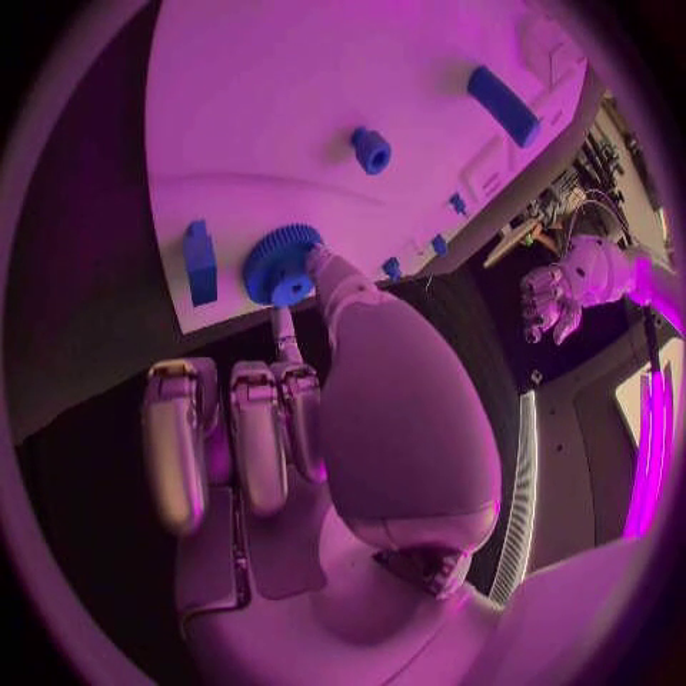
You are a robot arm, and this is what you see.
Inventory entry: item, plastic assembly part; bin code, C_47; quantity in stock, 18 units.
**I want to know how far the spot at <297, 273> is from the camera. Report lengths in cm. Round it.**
12 centimeters

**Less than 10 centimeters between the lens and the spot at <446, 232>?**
Nope

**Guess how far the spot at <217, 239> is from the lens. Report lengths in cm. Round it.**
8 centimeters

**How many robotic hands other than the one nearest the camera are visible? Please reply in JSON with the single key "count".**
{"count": 1}

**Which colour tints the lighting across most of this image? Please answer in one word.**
Purple

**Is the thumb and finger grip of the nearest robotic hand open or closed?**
Closed on a blue gear

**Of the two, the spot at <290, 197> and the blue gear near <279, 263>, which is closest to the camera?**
The spot at <290, 197>

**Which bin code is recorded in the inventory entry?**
The recorded bin code is C_47.

